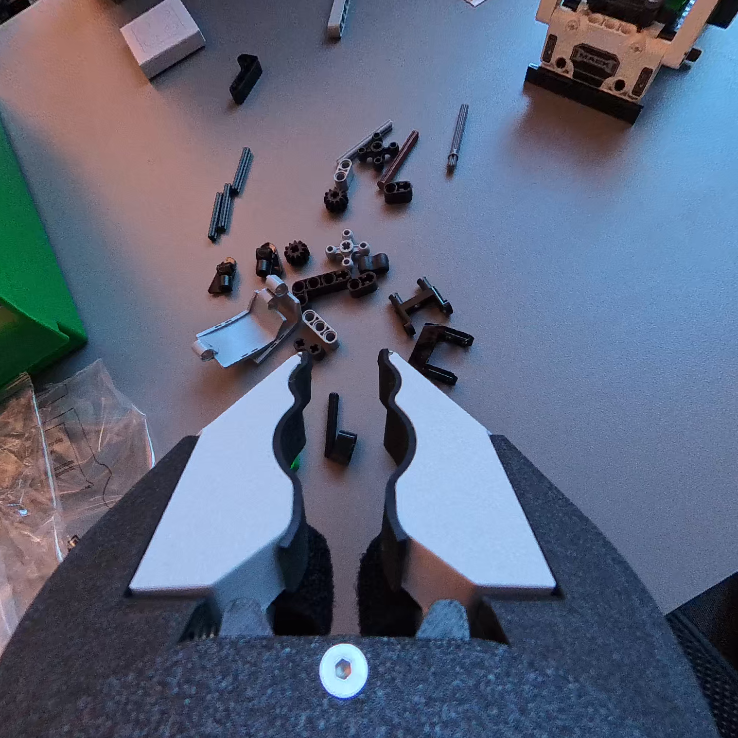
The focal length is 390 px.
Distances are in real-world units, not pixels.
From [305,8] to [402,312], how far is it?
245mm

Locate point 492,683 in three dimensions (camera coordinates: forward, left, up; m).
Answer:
(0.046, -0.015, -0.039)

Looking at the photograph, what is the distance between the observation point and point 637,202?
0.670 feet

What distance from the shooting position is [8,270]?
0.591ft

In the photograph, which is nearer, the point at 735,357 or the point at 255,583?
the point at 255,583

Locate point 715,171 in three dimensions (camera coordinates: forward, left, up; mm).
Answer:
(204, -165, 93)

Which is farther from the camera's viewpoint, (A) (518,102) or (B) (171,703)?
(A) (518,102)

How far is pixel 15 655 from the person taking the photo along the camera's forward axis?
0.160 ft

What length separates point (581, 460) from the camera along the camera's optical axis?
0.549 ft

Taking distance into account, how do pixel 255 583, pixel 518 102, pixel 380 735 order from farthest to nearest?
1. pixel 518 102
2. pixel 255 583
3. pixel 380 735

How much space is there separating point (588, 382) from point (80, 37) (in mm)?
437

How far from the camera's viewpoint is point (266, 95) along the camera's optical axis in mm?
265

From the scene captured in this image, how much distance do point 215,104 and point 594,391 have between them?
0.29 meters

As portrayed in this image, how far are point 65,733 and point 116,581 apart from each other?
0.02 m

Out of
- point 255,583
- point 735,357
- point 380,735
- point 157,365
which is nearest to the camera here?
point 380,735

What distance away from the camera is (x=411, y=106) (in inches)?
9.64

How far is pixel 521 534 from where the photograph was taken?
7.1 cm

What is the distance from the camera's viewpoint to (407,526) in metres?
0.07

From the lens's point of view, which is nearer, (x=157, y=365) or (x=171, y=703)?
(x=171, y=703)

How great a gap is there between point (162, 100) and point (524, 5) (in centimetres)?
23.8

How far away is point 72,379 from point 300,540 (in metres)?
0.17

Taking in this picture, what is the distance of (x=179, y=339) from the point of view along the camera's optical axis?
0.21 meters

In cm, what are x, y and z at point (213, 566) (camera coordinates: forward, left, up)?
(6.2, 2.6, -3.3)
